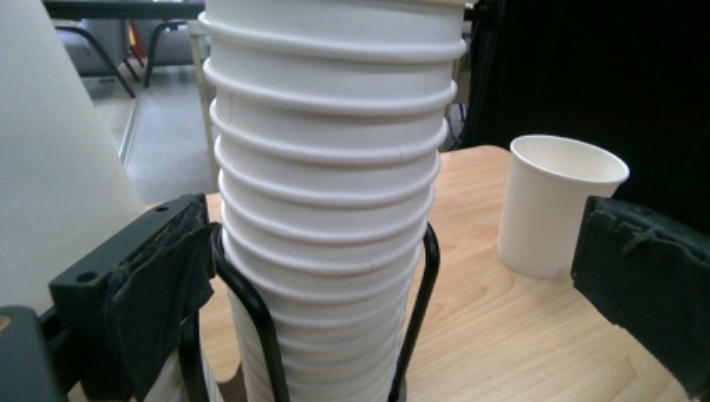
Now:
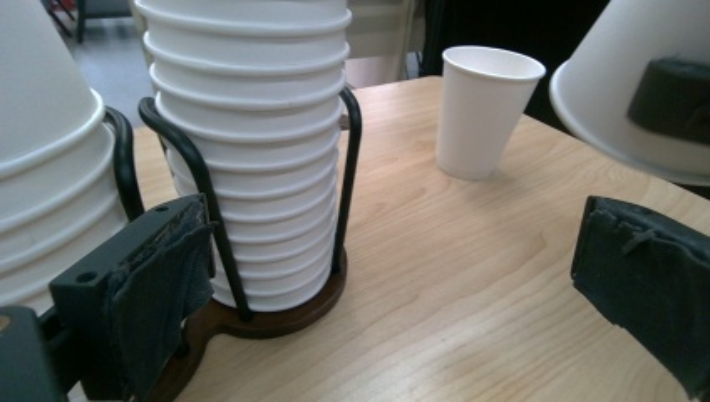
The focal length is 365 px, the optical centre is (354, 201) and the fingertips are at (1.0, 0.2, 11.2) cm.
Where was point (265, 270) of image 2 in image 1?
out of view
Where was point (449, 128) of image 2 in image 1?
[514, 224]
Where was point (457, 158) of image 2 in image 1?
[523, 255]
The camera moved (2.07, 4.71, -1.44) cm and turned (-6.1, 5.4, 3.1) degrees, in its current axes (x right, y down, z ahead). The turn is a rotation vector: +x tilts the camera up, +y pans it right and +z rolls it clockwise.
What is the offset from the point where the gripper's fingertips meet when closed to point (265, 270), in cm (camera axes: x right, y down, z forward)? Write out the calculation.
In image 1: out of view, so can't triangulate
Estimated depth ≈ 19.7 cm
Right of the camera = (x - centre x) · depth / focal length = (265 - 354) · 19.7 / 365 = -4.8 cm
Down from the camera = (y - centre y) · depth / focal length = (270 - 201) · 19.7 / 365 = 3.7 cm
From the fingertips = (right, down, depth) - fingertips = (-4.8, 3.7, 19.7) - (1.0, 0.2, 11.2) = (-5.8, 3.5, 8.5) cm
Between the fingers? no
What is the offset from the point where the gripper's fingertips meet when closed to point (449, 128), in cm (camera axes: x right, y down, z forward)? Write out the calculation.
In image 1: (514, 224)
Lens distortion: small
Without the rotation = (514, 224) rotated by (6.1, -5.4, -3.1) degrees = (474, 177)
Shift in y = 177 - 128 = 49 px
Pixels from centre = 177 - 201 = -24 px
Depth = (focal length · move down - pixels from centre · move ahead) / shift = (365 · 4.71 - (-24) · (-1.44)) / 49 = (1719.15 - 34.56) / 49 = 1684.59 / 49 = 34.4 cm
Right of the camera = (x - centre x) · depth / focal length = (449 - 354) · 34.4 / 365 = 9.0 cm
Down from the camera = (y - centre y) · depth / focal length = (128 - 201) · 34.4 / 365 = -6.9 cm
From the fingertips = (right, down, depth) - fingertips = (9.0, -6.9, 34.4) - (1.0, 0.2, 11.2) = (8.0, -7.1, 23.2) cm
Between the fingers? no
